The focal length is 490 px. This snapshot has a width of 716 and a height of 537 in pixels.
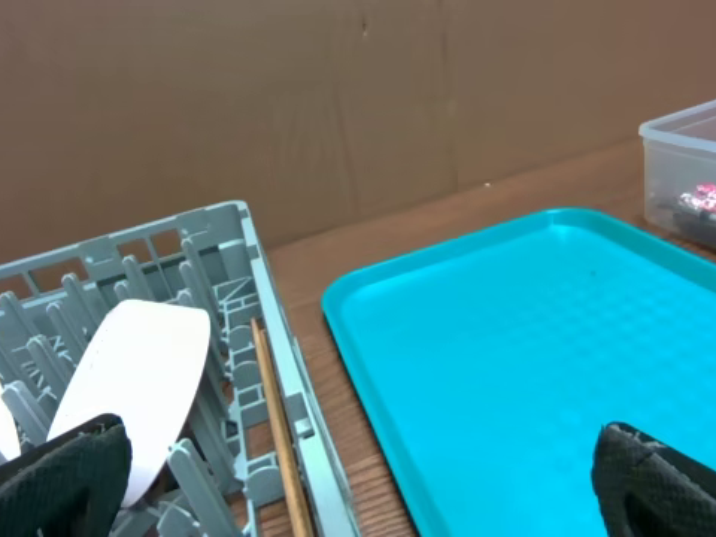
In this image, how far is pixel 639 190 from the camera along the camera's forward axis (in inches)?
21.81

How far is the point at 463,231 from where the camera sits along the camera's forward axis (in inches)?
21.53

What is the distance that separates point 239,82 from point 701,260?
475mm

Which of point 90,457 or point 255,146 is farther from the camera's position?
point 255,146

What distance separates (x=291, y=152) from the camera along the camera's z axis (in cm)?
57.7

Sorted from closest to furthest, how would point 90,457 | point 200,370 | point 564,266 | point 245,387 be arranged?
point 90,457, point 200,370, point 245,387, point 564,266

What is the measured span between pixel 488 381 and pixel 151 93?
43.9 centimetres

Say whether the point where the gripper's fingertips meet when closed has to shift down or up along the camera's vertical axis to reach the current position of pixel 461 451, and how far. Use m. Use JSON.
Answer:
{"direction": "down", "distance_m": 0.075}

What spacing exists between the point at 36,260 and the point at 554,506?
0.468 meters

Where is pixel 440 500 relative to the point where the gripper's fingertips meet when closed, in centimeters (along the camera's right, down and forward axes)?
(4.5, 9.3, 16.7)

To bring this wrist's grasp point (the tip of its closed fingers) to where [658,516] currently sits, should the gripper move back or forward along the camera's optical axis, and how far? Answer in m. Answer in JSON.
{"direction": "back", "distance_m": 0.020}

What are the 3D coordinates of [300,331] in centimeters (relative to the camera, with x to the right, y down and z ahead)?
(-5.2, 5.7, 44.0)

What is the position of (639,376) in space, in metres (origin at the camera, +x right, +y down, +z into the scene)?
(0.184, 0.071, 0.312)

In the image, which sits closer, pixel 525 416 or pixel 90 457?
pixel 90 457

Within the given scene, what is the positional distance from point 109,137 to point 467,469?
1.561ft

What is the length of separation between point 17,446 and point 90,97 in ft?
1.175

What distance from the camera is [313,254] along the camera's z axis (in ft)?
1.866

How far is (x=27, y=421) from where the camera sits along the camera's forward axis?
298 millimetres

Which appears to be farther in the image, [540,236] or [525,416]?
[540,236]

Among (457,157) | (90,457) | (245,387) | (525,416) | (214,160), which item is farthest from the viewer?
(457,157)

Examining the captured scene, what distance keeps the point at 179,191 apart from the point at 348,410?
0.348m

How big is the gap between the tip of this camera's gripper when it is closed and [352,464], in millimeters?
224

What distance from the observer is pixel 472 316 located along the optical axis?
40.2cm

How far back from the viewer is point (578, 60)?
0.639 metres

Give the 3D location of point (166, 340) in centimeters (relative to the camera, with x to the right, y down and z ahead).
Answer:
(-10.6, 4.0, 26.8)

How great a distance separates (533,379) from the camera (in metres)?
0.328

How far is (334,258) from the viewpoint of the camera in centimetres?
54.7
